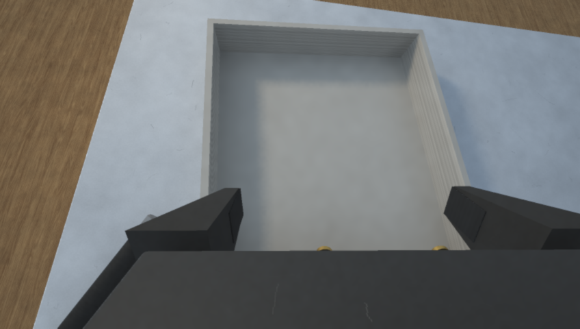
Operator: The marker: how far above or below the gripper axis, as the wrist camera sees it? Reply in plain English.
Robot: Around 6.1 centimetres down, I think.
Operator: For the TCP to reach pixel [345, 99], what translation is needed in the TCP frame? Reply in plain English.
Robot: It's 2.3 centimetres right, 3.4 centimetres up and 12.1 centimetres forward.
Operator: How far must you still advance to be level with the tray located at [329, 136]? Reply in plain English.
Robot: Approx. 9.4 centimetres.
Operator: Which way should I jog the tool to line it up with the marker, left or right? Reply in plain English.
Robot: I'm going with left.
